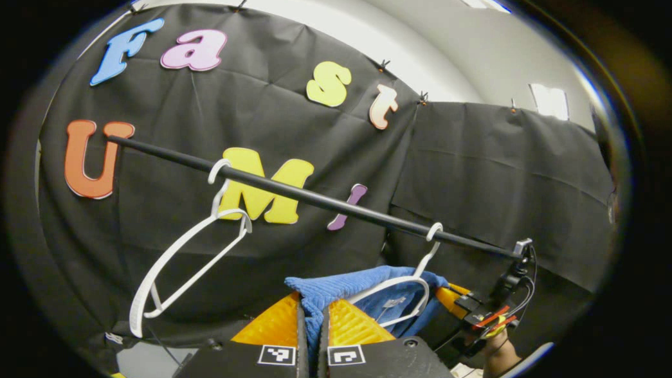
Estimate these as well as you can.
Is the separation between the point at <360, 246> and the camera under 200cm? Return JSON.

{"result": true}

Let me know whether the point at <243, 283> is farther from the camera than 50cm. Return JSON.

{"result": true}

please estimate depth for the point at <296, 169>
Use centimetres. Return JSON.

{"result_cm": 71.4}

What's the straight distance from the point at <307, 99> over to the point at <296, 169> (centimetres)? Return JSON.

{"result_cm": 29.4}

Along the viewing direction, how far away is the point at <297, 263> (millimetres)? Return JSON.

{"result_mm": 789}

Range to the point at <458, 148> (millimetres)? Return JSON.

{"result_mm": 860}

